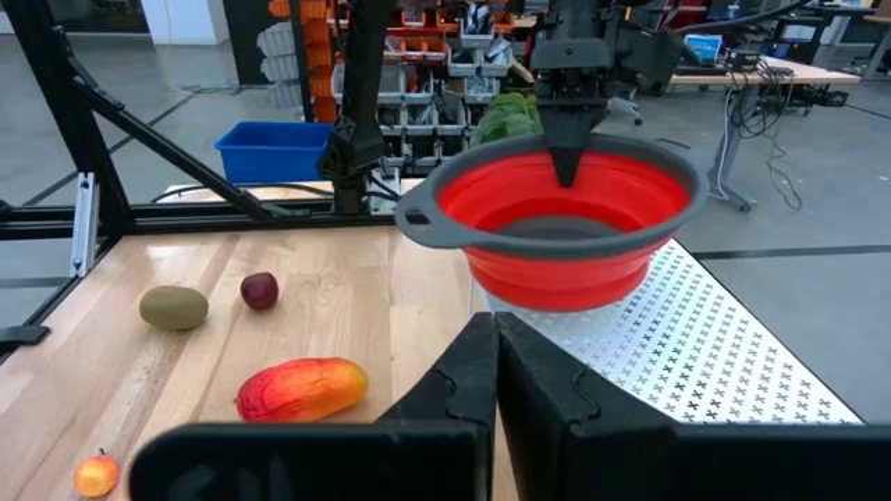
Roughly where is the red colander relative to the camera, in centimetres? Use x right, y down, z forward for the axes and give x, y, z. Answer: (3.1, -5.8, 41.4)
